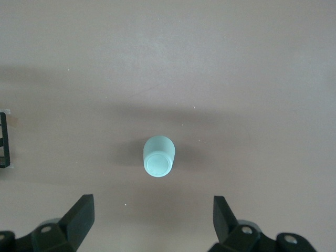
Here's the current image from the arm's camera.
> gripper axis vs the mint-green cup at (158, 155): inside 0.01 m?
nope
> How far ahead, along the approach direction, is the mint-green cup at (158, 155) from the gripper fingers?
9.1 in
